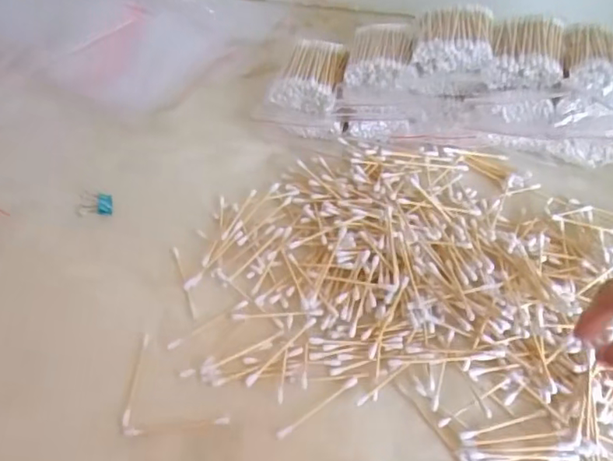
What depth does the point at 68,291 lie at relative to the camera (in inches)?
17.11

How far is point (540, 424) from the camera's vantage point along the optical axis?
38.2 cm

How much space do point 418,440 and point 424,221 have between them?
0.174m

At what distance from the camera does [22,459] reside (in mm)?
359

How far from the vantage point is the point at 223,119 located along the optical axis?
0.556 m

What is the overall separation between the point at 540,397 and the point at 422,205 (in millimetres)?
172

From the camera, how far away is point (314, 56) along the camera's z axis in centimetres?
53.2

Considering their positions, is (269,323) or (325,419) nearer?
(325,419)

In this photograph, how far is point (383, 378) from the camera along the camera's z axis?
0.397 m

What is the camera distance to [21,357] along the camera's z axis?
398 millimetres

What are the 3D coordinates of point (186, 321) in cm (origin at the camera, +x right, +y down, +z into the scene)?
(-8.9, 6.8, 42.2)

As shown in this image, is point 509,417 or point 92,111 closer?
point 509,417

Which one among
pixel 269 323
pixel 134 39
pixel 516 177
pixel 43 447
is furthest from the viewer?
pixel 134 39

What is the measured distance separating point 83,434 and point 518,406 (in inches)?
11.40

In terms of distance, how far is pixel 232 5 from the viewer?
26.20 inches

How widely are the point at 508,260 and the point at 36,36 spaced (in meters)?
0.526

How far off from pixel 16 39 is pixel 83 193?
0.752 feet

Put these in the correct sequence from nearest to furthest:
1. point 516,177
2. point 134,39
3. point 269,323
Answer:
point 269,323
point 516,177
point 134,39

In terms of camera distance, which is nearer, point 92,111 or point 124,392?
point 124,392

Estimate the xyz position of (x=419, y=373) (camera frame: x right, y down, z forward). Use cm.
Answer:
(7.9, 10.0, 39.9)

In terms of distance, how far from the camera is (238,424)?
37.6 cm

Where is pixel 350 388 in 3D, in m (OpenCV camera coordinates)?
(0.030, 0.109, 0.393)

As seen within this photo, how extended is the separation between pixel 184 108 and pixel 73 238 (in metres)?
0.175
